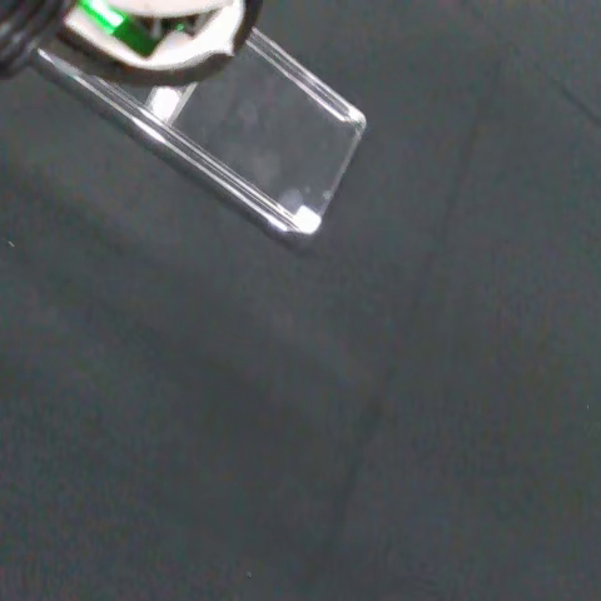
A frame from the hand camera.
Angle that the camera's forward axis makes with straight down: 36°
